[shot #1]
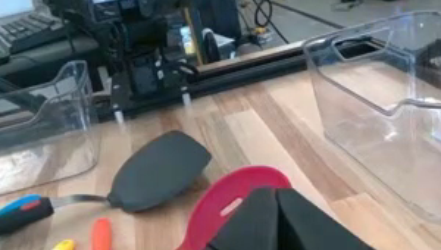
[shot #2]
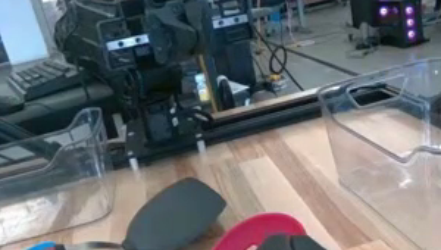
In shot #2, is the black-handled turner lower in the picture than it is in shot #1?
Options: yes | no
yes
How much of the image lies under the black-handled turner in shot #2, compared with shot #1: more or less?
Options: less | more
less
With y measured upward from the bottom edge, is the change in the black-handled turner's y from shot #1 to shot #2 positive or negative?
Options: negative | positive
negative
